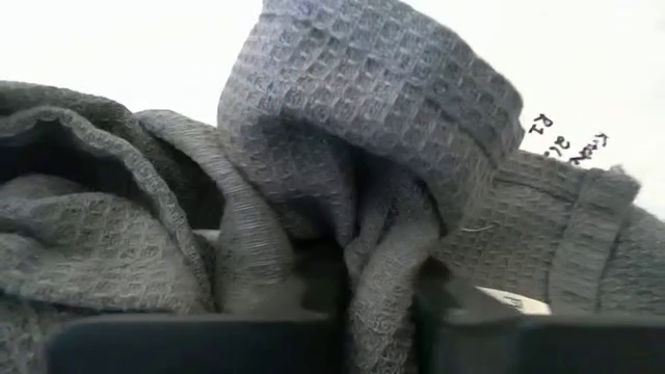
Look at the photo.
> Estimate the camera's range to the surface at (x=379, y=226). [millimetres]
Roughly 80 mm.
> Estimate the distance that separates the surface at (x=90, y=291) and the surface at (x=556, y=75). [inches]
It comes to 5.7 in.
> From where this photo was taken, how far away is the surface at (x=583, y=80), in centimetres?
Its depth is about 11.0 cm.
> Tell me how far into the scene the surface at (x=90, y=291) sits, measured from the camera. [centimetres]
I'd say 6.8 cm.
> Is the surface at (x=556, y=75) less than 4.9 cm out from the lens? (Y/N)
N
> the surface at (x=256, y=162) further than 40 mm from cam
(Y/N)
Y
